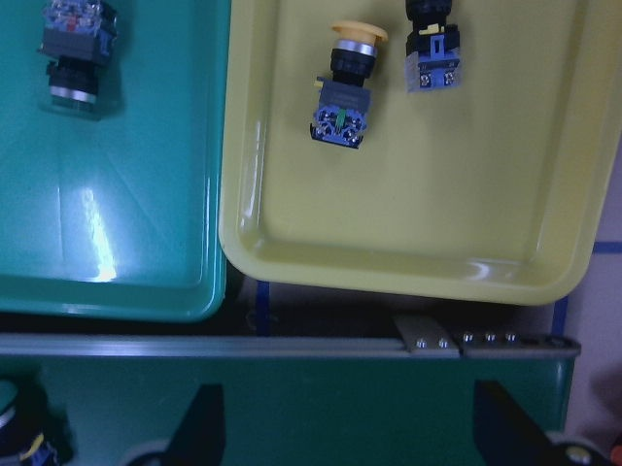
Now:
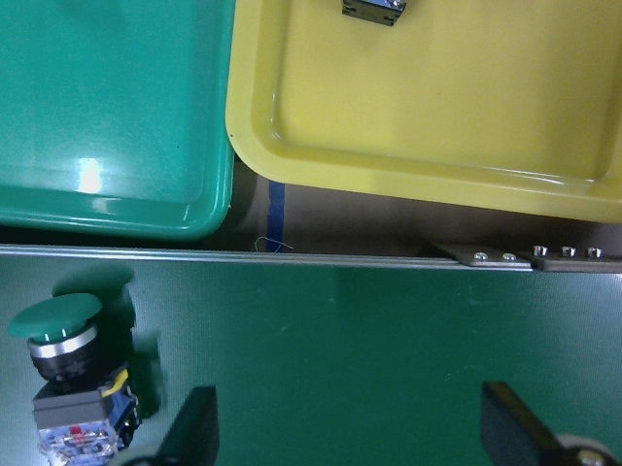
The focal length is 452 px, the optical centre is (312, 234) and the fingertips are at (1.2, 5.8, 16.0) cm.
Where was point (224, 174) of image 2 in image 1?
[219, 270]
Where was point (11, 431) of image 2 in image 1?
out of view
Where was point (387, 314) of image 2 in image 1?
[348, 393]
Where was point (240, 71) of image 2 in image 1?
[229, 191]
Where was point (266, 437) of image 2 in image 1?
out of view
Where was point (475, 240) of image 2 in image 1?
[425, 308]
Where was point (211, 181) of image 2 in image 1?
[209, 273]
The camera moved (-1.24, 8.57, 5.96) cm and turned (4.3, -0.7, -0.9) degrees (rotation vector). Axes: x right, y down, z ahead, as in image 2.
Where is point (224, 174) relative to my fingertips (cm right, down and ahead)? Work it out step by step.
Same point in image 1: (219, 270)
Lens distortion: small
Corrected for the turn = (219, 270) rotated by (-4.3, 0.7, 0.9) degrees = (223, 303)
Shift in y = 303 - 174 = 129 px
Pixels from centre = 303 - 234 = 69 px
Depth = (focal length * move down - pixels from centre * move ahead) / shift = (452 * 8.57 - 69 * 5.96) / 129 = (3873.64 - 411.24) / 129 = 3462.4 / 129 = 26.8 cm
Right of the camera = (x - centre x) * depth / focal length = (224 - 312) * 26.8 / 452 = -5.2 cm
Down from the camera = (y - centre y) * depth / focal length = (174 - 234) * 26.8 / 452 = -3.6 cm
Offset = (right, down, depth) - fingertips = (-5.2, -3.6, 26.8) - (1.2, 5.8, 16.0) = (-6.4, -9.4, 10.8) cm
Would closing now pinch that exact spot? no
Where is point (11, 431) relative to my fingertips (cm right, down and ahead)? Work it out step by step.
Same point in image 1: out of view, so can't triangulate
Estimated depth ~ 22.9 cm
Right of the camera ~ -15.4 cm
Down from the camera ~ 10.1 cm
Offset = (right, down, depth) - fingertips = (-15.4, 10.1, 22.9) - (1.2, 5.8, 16.0) = (-16.6, 4.3, 6.9) cm
Would closing now pinch that exact spot? no
